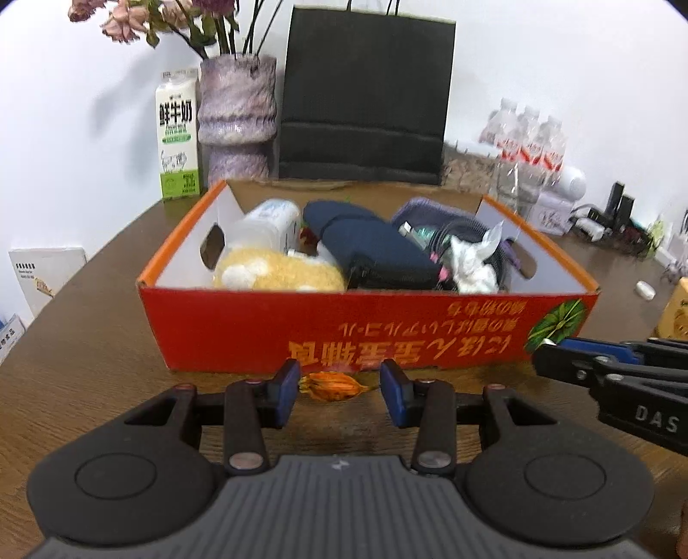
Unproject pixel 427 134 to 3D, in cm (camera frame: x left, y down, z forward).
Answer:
(-13.3, -23.9, 44.9)

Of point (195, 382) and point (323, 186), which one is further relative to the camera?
point (323, 186)

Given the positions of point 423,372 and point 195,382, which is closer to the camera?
point 195,382

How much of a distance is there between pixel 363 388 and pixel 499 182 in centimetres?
47.0

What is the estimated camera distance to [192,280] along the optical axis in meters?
0.216

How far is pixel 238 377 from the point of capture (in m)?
0.201

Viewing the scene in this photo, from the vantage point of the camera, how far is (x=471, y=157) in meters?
0.476

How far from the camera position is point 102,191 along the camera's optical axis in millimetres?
581

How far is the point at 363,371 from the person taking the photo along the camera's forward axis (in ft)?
0.689

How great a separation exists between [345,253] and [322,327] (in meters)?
0.052

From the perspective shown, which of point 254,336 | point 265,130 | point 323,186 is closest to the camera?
point 254,336

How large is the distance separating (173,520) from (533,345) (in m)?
0.252

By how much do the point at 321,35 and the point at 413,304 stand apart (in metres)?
0.440

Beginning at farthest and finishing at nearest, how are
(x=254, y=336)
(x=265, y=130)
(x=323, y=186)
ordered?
(x=265, y=130) > (x=323, y=186) > (x=254, y=336)

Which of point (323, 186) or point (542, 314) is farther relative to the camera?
point (323, 186)

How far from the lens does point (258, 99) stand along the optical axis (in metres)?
0.421

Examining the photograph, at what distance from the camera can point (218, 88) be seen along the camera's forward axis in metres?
0.391

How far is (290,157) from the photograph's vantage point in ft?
1.540

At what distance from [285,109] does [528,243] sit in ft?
1.264

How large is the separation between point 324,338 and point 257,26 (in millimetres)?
574

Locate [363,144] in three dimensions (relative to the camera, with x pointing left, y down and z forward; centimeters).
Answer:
(-3.3, -22.2, 46.4)

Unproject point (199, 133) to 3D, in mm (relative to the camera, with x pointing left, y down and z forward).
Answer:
(232, -252, 443)

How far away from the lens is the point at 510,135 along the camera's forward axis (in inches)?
19.80
